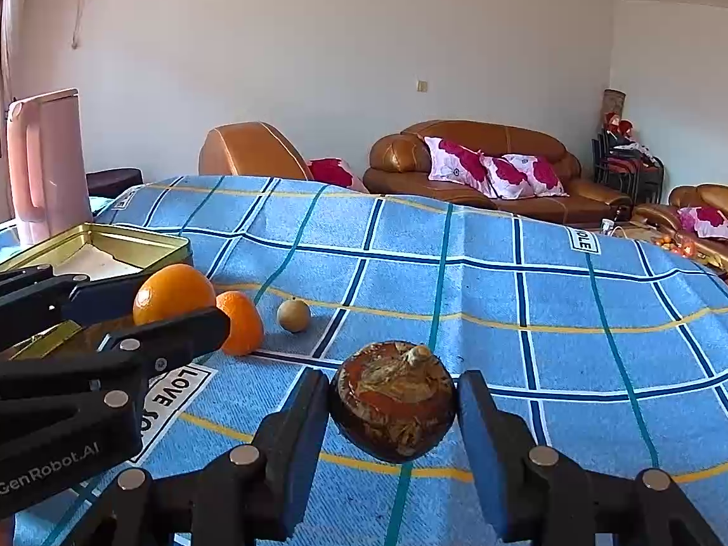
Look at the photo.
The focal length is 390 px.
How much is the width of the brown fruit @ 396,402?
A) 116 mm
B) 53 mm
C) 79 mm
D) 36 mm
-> D
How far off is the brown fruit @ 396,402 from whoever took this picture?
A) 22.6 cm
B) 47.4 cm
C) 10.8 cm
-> C
